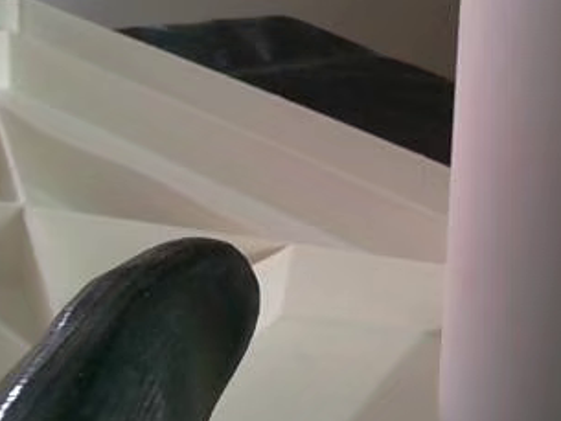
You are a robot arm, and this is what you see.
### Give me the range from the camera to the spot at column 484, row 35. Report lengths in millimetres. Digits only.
60

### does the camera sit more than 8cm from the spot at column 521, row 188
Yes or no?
no

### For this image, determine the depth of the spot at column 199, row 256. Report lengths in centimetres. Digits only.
8.9

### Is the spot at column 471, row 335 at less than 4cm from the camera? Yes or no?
no

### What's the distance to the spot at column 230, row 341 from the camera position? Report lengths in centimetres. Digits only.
9.3

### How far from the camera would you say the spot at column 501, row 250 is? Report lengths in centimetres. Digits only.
6.2

